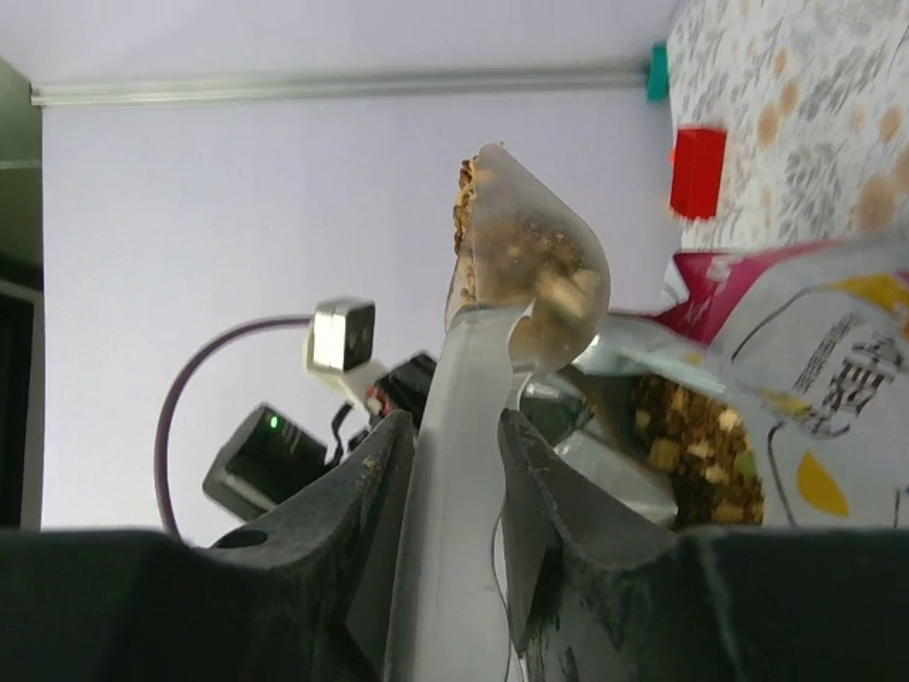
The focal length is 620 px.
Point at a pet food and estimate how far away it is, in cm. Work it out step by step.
Pixel: (519, 256)
Opposite edges: (456, 252), (606, 266)
Apparent size = √((606 − 456)² + (266 − 252)²) = 151 px
Physical size ≈ 4.4 cm
Distance = focal length × physical size / apparent size = 620 × 4.4 / 151 = 18.1 cm
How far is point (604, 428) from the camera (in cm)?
38.7
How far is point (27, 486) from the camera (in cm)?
221.1
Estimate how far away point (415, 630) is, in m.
0.114
